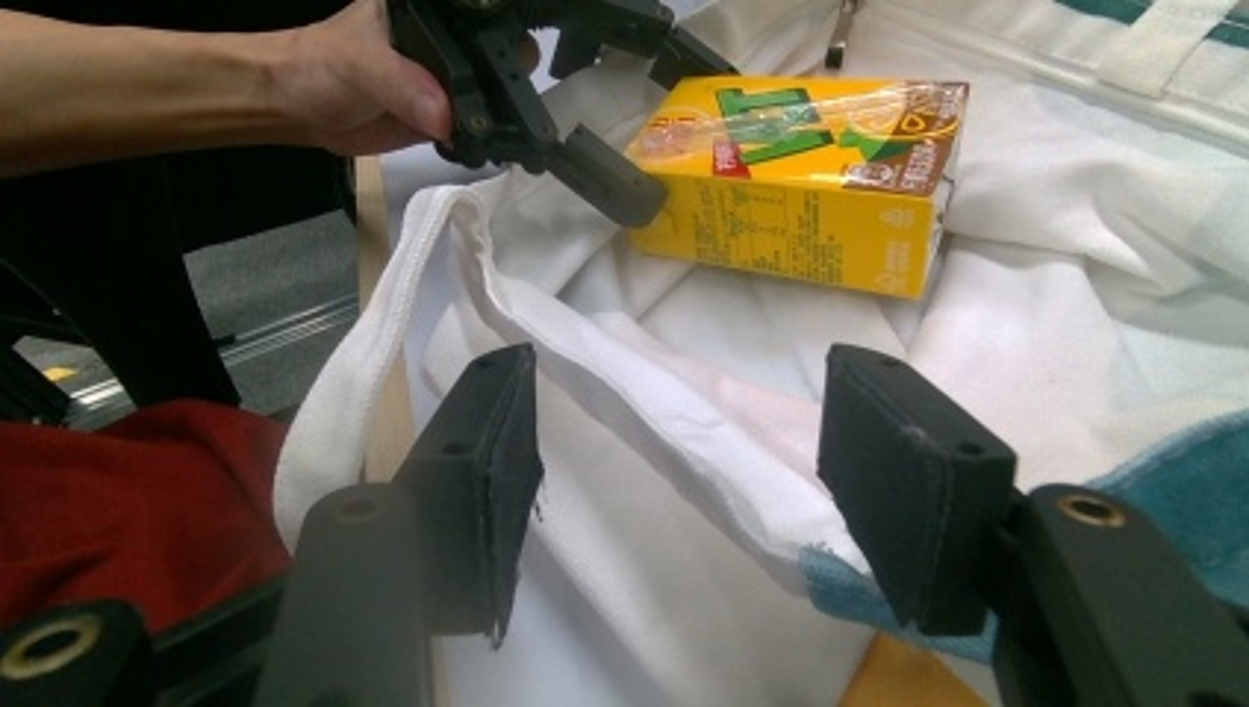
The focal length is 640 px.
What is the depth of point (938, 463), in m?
0.071
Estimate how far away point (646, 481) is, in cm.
15.6
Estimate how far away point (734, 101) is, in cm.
23.4
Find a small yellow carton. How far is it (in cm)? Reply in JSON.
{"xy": [805, 163], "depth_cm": 20.0}
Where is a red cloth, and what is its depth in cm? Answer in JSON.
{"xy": [136, 516], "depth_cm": 26.8}
